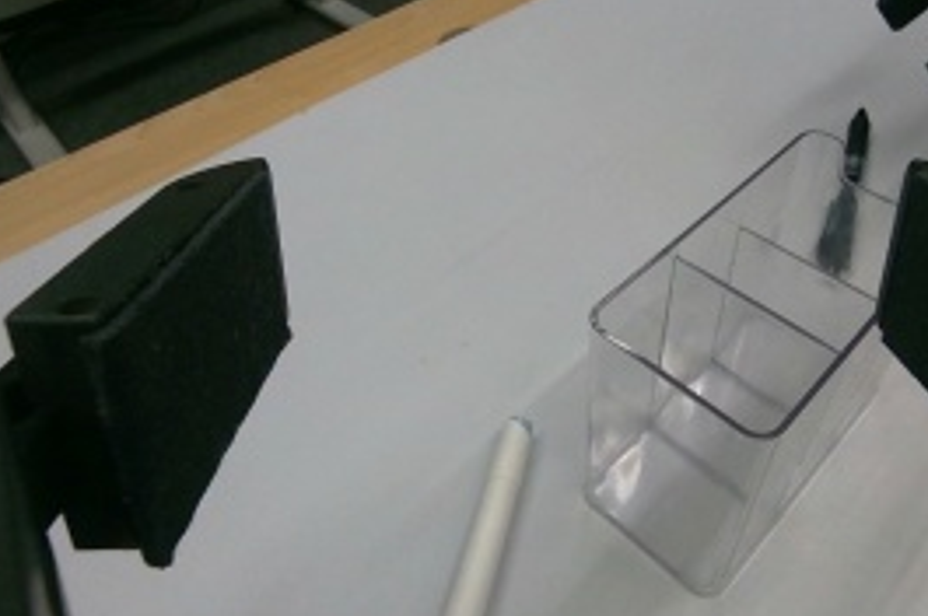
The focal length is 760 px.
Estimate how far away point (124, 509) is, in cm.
6.9
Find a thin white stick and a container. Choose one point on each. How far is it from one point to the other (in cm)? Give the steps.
Thin white stick: at (464, 614), depth: about 25.1 cm
Container: at (733, 355), depth: about 25.0 cm
Gap in the image plane: about 12.4 cm
Depth gap = 25.1 - 25.0 = 0.1 cm
Total distance = sqrt(gap in the image plane^2 + depth gap^2) = sqrt(12.4^2 + 0.1^2) = 12.4 cm
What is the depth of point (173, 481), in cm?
7.4
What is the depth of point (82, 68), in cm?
189.4
